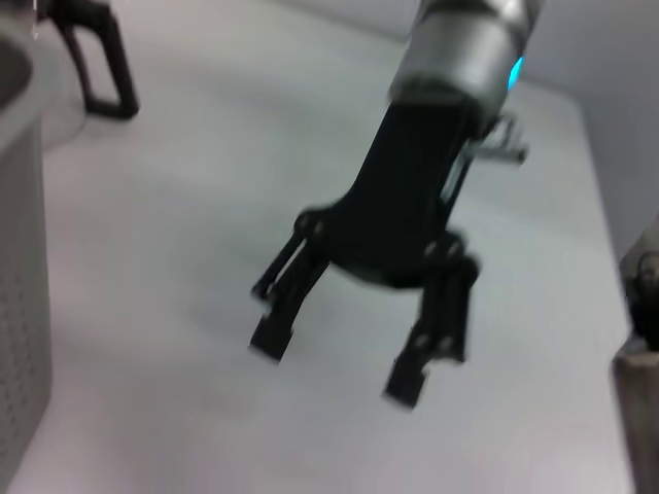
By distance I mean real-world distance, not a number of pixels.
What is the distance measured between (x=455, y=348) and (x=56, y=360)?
21.9 centimetres

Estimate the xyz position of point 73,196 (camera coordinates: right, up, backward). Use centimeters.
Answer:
(-17.1, 3.8, -43.5)

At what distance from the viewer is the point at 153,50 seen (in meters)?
0.598

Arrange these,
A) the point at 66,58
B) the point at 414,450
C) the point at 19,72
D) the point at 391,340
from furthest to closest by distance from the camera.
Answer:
the point at 66,58 → the point at 391,340 → the point at 414,450 → the point at 19,72

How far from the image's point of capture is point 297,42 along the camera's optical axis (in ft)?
2.227

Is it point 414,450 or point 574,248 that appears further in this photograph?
point 574,248

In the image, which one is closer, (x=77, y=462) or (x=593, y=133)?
(x=77, y=462)

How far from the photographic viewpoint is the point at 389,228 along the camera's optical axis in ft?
0.889

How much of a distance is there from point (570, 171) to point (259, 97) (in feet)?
1.009

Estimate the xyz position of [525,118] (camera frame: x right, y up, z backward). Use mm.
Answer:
(215, 141, -670)

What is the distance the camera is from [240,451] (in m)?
0.330

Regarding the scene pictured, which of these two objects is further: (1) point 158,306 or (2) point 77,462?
(1) point 158,306

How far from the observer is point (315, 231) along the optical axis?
280 millimetres

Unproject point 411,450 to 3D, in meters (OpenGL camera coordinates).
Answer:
(0.050, -0.112, -0.353)

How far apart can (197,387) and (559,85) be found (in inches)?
23.52

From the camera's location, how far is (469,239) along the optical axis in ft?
1.643

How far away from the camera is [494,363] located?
16.28 inches

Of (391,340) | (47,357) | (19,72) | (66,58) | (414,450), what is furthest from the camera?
(66,58)

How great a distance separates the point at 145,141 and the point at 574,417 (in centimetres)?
36.7

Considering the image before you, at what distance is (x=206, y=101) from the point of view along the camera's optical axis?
0.558m

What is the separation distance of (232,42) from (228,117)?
5.43 inches

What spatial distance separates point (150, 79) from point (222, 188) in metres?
0.155

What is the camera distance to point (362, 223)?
0.904ft
